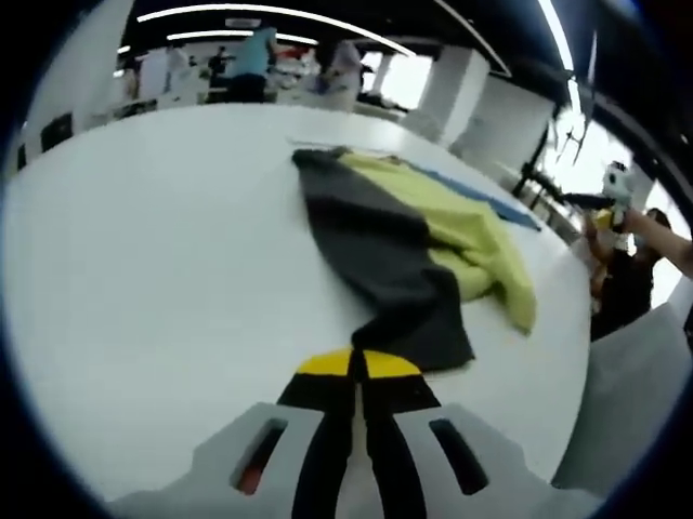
### Where along the depth axis is the point at (212, 280), counting from the camera? No need to be exact.
Roughly 0.13 m.

### Check the photo: how much farther is the point at (506, 121) than the point at (379, 320)? No need to be exact.
3.01 m more distance.

### Please compute the straight-line distance between the point at (379, 320) and the point at (233, 149). No need to be exact.
Straight line: 0.33 m.

### closer to camera: the point at (443, 71) or the point at (465, 229)?
The point at (465, 229).

